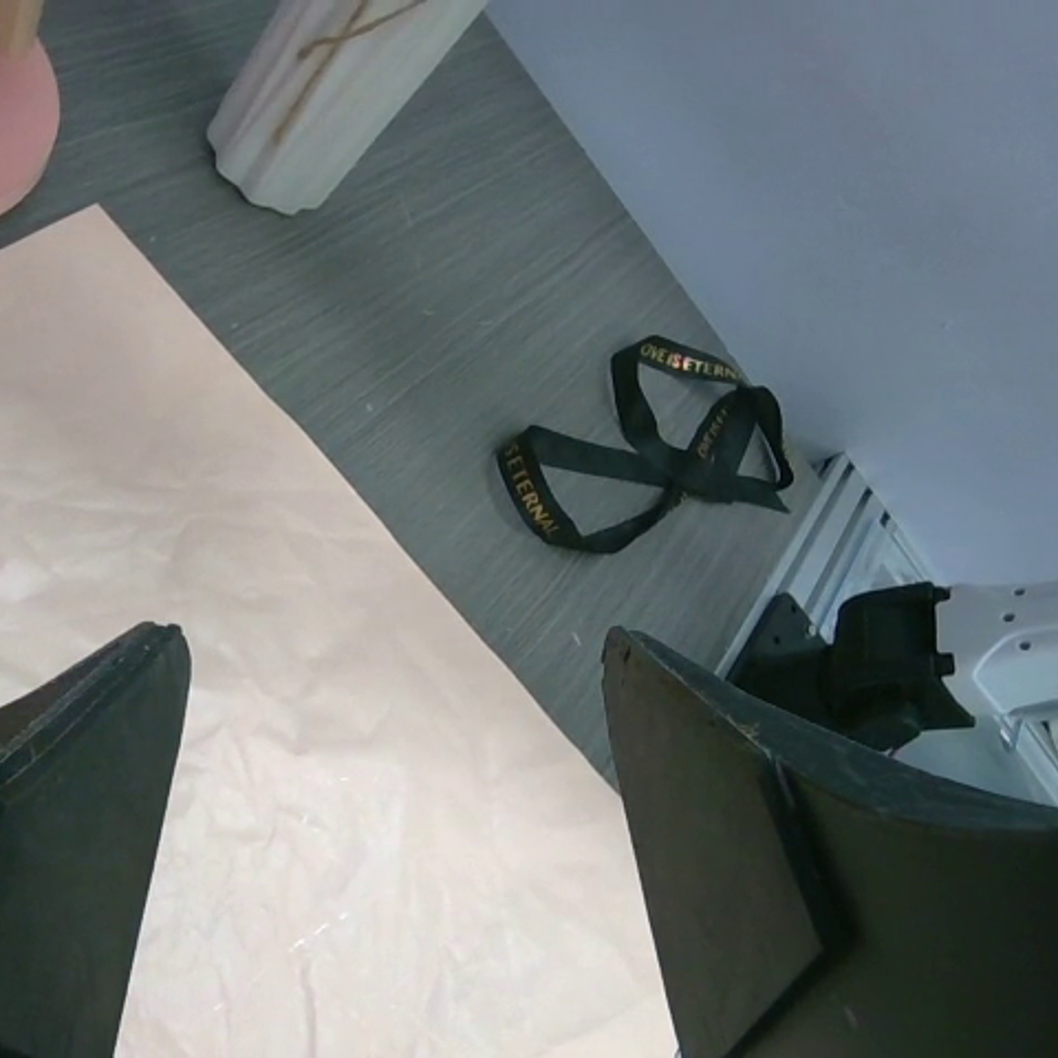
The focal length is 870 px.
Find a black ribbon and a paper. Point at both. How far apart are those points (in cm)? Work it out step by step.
Black ribbon: pixel (702, 472), depth: about 66.1 cm
Paper: pixel (9, 463), depth: about 39.2 cm
Difference across the image: about 40.5 cm
Depth difference = 66.1 - 39.2 = 26.9 cm
Straight-line distance = sqrt(difference across the image^2 + depth difference^2) = sqrt(40.5^2 + 26.9^2) = 48.6 cm
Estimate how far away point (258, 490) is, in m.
0.458
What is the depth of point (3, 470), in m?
0.389
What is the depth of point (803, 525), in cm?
73.3
